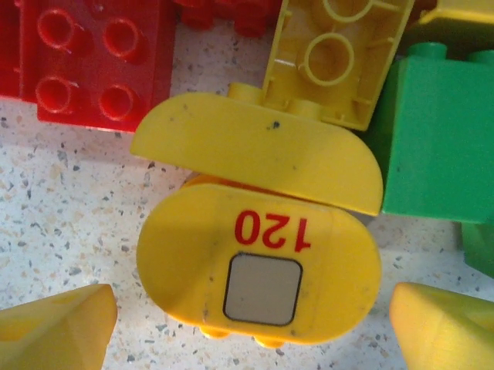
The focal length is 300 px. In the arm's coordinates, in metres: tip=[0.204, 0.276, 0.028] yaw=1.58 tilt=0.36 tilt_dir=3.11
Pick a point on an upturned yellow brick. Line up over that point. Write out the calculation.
Upturned yellow brick: pixel (340, 54)
Going straight down, the gripper lands at: (252, 300)
Offset right in the image ≈ 0.024 m
Offset up in the image ≈ 0.072 m
Image right, in the arm's axes = (cos(yaw), sin(yaw)) = (cos(1.58), sin(1.58)) = (-0.009, 1.000)
Image up, in the arm's axes = (-sin(yaw), cos(yaw)) = (-1.000, -0.009)
Move = offset right * image right + offset up * image up = 0.024 * (-0.009, 1.000) + 0.072 * (-1.000, -0.009) = (-0.072, 0.023) m
Goal = tip + move = (0.204, 0.276) + (-0.072, 0.023) = (0.132, 0.299) m
Length of the move = sqrt((-0.072)^2 + 0.023^2) = 0.076 m
Lined up before the move (within 0.02 m)? 0.076 >= 0.02, so no
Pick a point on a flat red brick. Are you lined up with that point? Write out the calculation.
Flat red brick: pixel (93, 54)
Going straight down, the gripper lands at: (252, 300)
Offset right in the image ≈ -0.041 m
Offset up in the image ≈ 0.071 m
Image right, in the arm's axes = (cos(yaw), sin(yaw)) = (cos(1.58), sin(1.58)) = (-0.009, 1.000)
Image up, in the arm's axes = (-sin(yaw), cos(yaw)) = (-1.000, -0.009)
Move = offset right * image right + offset up * image up = -0.041 * (-0.009, 1.000) + 0.071 * (-1.000, -0.009) = (-0.071, -0.042) m
Goal = tip + move = (0.204, 0.276) + (-0.071, -0.042) = (0.133, 0.234) m
Length of the move = sqrt((-0.071)^2 + (-0.042)^2) = 0.082 m
Lined up (within 0.02 m)? 0.082 >= 0.02, so no
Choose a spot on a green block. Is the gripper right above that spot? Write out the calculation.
Green block: pixel (440, 139)
Going straight down, the gripper lands at: (252, 300)
Offset right in the image ≈ 0.045 m
Offset up in the image ≈ 0.049 m
Image right, in the arm's axes = (cos(yaw), sin(yaw)) = (cos(1.58), sin(1.58)) = (-0.009, 1.000)
Image up, in the arm's axes = (-sin(yaw), cos(yaw)) = (-1.000, -0.009)
Move = offset right * image right + offset up * image up = 0.045 * (-0.009, 1.000) + 0.049 * (-1.000, -0.009) = (-0.049, 0.045) m
Goal = tip + move = (0.204, 0.276) + (-0.049, 0.045) = (0.155, 0.321) m
Length of the move = sqrt((-0.049)^2 + 0.045^2) = 0.067 m
Lined up (within 0.02 m)? 0.067 >= 0.02, so no
